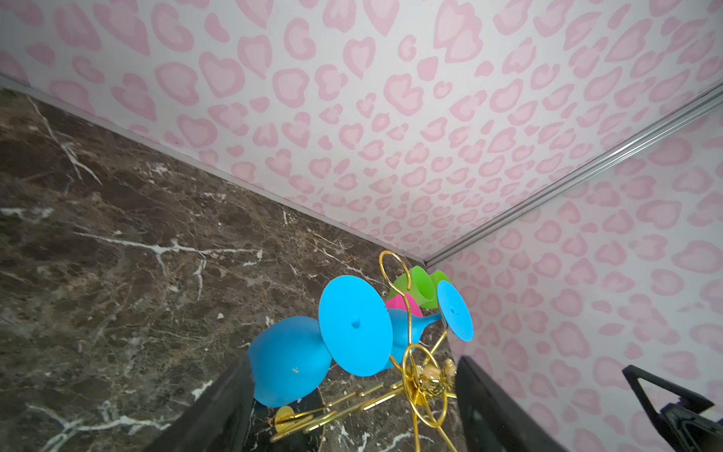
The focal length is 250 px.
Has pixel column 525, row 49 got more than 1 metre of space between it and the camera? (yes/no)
No

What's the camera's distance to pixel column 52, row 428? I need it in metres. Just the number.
0.268

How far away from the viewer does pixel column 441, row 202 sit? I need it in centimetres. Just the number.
80.6

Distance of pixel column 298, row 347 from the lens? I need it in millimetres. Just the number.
246

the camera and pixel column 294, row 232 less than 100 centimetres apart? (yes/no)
Yes

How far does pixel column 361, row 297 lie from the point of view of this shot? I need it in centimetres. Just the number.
22.6

